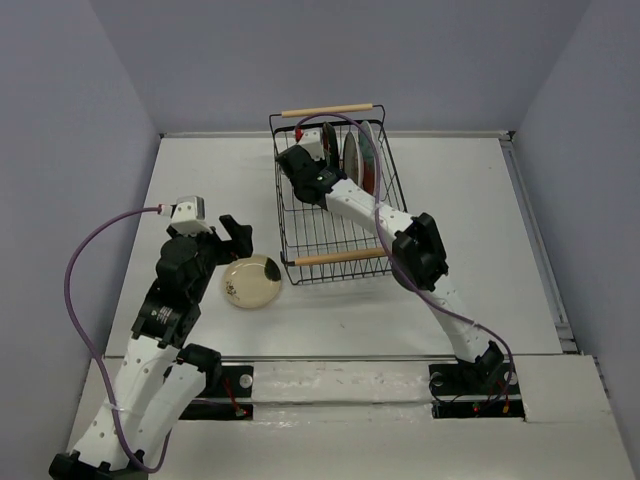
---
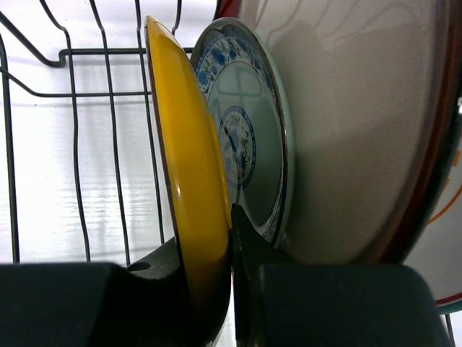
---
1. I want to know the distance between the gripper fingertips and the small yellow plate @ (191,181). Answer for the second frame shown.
Around 2.7 inches
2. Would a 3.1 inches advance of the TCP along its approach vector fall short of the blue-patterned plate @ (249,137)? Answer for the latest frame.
No
